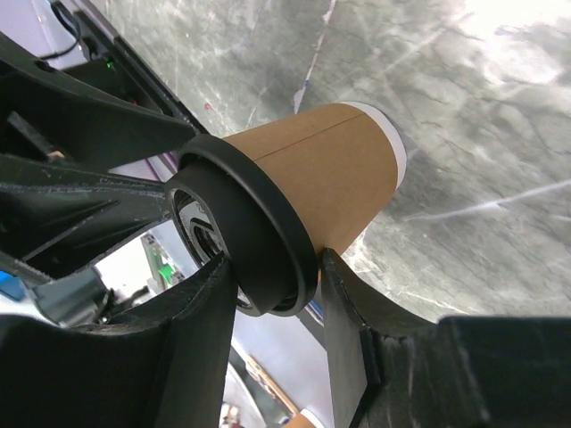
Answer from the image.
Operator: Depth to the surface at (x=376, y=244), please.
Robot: That's 238 millimeters.
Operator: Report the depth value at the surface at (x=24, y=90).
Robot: Around 169 millimeters.
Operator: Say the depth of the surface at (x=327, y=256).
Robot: Close to 130 millimeters.
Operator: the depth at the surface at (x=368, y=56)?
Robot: I'd estimate 170 millimeters.
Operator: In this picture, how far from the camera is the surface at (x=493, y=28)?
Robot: Estimated at 126 millimeters.
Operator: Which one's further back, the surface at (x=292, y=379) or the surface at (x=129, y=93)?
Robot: The surface at (x=292, y=379) is the more distant one.
